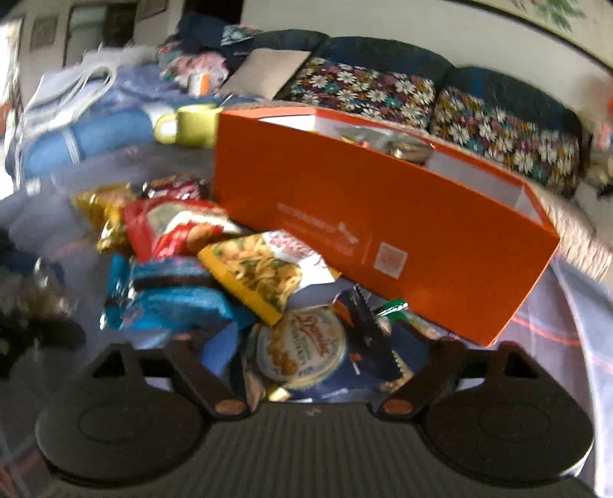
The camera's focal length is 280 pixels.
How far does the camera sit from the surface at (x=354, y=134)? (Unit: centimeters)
25.0 centimeters
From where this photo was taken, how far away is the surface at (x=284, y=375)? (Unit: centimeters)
12.9 centimeters
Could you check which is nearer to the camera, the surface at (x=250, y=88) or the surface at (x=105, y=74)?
The surface at (x=105, y=74)
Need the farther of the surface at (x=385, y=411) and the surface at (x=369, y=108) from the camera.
The surface at (x=369, y=108)
